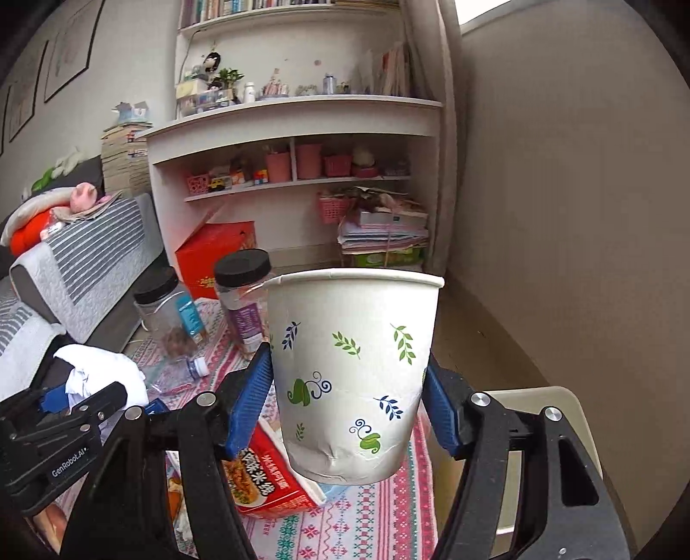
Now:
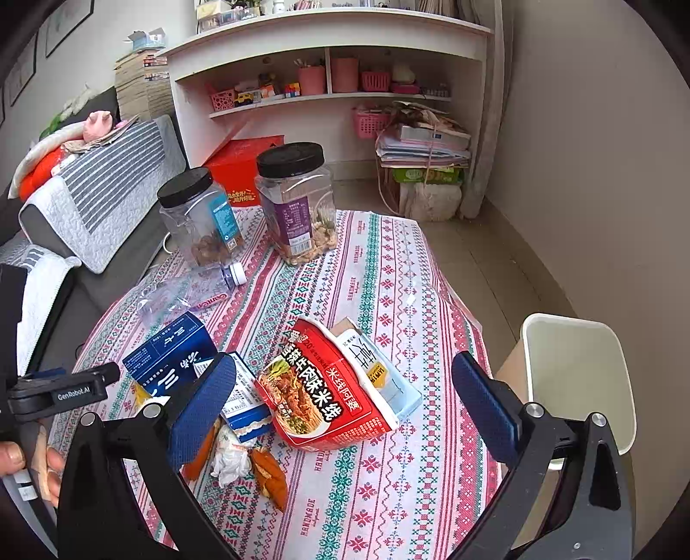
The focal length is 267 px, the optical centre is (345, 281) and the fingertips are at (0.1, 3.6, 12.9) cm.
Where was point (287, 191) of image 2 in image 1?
[239, 298]
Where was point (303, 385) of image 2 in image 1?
[244, 467]
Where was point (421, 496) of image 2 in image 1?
[357, 559]
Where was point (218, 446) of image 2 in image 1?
[182, 508]
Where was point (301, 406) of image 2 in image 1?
[243, 482]
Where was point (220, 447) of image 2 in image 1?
[183, 508]
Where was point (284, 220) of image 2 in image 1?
[237, 323]
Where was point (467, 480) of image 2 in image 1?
[401, 547]
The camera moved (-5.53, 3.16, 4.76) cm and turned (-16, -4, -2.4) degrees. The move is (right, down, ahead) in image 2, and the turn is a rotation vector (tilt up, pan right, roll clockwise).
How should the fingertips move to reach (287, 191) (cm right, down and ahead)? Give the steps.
Match in image 1: (239, 298)
Lens distortion: too large to triangulate
Depth ≈ 32.2 cm
Right of the camera ≈ -7.5 cm
Down from the camera ≈ -11.5 cm
Offset = (right, down, depth) − fingertips = (-7.5, -11.5, 32.2) − (0.1, 3.6, 12.9) = (-7.6, -15.1, 19.3) cm
Would closing now pinch that exact spot? no
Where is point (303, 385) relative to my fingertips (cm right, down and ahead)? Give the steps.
Match in image 1: (244, 467)
Lens distortion: too large to triangulate
Depth ≈ 20.1 cm
Right of the camera ≈ -3.4 cm
Down from the camera ≈ 8.4 cm
Offset = (right, down, depth) − fingertips = (-3.4, 8.4, 20.1) − (0.1, 3.6, 12.9) = (-3.5, 4.8, 7.2) cm
Would closing now pinch that exact spot? no
